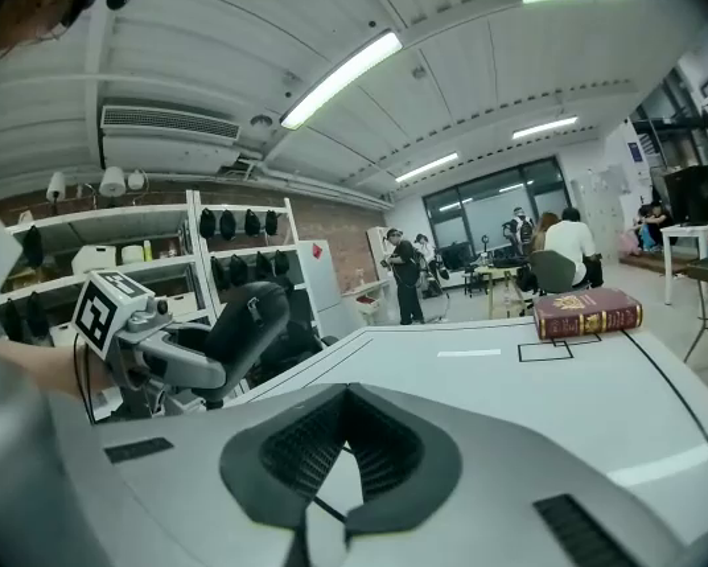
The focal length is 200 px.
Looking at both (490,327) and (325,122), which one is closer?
(490,327)

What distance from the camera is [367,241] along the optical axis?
4.537m

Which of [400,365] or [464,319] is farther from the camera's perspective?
[464,319]

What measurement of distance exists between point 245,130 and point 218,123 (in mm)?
510

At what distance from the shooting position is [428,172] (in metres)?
4.320

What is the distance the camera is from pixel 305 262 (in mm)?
2232

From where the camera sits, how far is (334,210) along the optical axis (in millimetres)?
3849

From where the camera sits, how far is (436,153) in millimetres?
3446

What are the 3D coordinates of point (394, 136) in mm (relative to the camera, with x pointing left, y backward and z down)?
(-640, -2729, -2331)

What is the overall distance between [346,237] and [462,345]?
3756 mm

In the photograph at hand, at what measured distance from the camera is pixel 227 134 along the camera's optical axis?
59.89 inches

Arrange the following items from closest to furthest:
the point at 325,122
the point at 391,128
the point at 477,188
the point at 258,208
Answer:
the point at 258,208 < the point at 325,122 < the point at 391,128 < the point at 477,188

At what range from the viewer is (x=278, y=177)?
253.3 centimetres

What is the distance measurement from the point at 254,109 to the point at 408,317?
3306mm

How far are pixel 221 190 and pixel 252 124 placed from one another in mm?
1141

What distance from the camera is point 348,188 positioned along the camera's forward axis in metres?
3.587

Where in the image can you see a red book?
(588, 312)

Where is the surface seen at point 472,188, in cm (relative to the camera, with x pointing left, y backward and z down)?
(-288.6, -420.4, -232.8)
